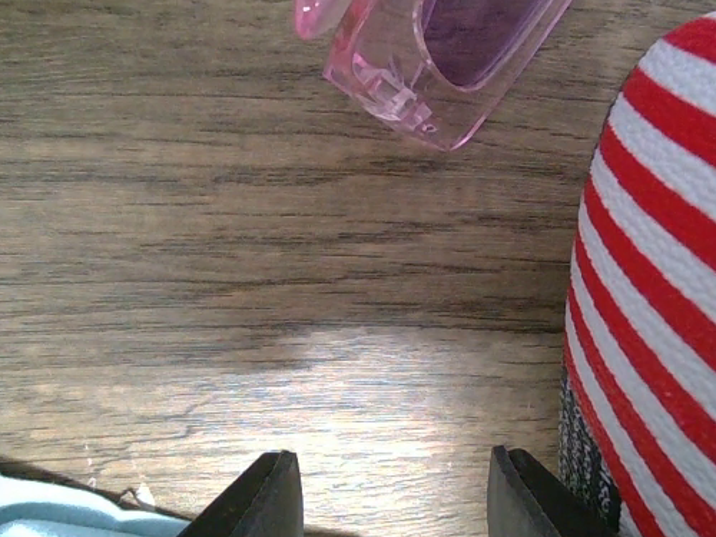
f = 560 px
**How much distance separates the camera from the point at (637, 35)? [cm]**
10.5 cm.

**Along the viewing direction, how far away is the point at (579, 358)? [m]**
0.081 m.

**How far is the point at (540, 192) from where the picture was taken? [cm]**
11.1 cm.

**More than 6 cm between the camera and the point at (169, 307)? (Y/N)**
Y.

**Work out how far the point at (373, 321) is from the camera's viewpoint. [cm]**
11.6 cm.

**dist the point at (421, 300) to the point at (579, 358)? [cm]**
4.0 cm.

